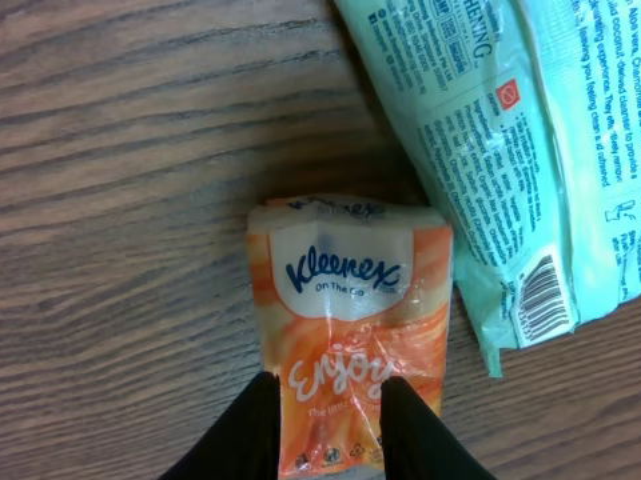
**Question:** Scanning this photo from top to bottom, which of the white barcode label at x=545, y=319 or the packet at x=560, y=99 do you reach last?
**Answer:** The white barcode label

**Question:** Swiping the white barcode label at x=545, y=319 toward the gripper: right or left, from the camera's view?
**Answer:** Left

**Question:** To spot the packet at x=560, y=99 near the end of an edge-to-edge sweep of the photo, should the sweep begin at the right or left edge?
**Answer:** Left

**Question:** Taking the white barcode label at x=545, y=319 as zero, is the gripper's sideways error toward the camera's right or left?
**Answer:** Left

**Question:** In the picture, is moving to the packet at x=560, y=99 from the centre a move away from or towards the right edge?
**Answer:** Towards

